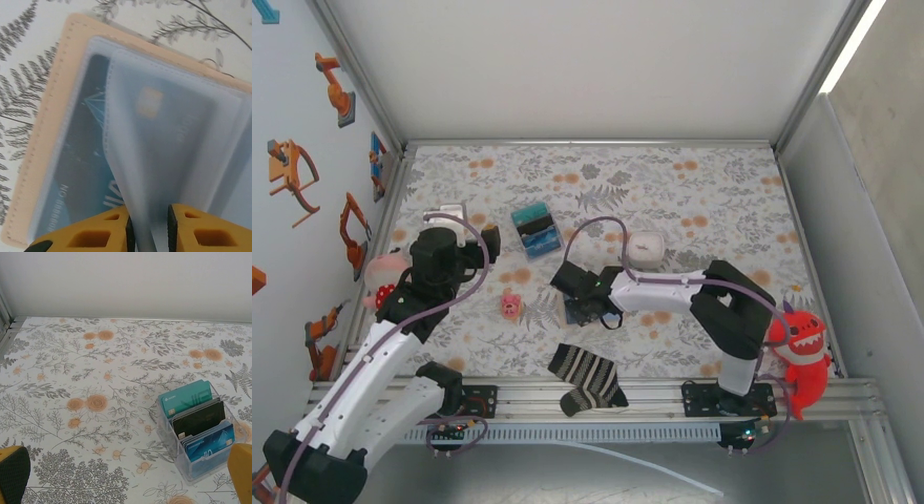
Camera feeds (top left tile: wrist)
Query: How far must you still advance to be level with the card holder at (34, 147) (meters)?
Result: 0.019 meters.
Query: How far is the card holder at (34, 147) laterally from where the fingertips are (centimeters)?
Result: 5.4 centimeters left.
